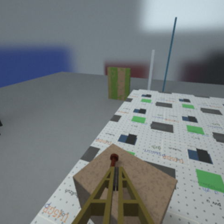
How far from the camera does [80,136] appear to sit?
176.3cm

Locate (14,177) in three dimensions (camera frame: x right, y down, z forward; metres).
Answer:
(-0.912, 0.621, 1.241)

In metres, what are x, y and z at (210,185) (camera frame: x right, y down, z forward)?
(0.166, 0.124, 0.207)

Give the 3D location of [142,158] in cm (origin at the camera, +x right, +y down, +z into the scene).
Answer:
(6.3, 9.7, 26.1)

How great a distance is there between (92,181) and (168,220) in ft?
0.400

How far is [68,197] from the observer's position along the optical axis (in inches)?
7.88

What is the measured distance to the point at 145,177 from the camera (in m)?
0.147

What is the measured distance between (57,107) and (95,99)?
81.4 centimetres

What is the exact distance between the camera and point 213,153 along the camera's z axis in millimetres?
267

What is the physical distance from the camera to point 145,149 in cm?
28.4

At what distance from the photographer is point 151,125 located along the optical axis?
14.45 inches

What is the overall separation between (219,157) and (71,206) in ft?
0.970

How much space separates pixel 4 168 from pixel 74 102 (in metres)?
1.629

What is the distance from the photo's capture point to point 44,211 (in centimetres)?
18.5

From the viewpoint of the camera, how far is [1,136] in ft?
5.936

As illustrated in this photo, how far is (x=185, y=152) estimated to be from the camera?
273 mm
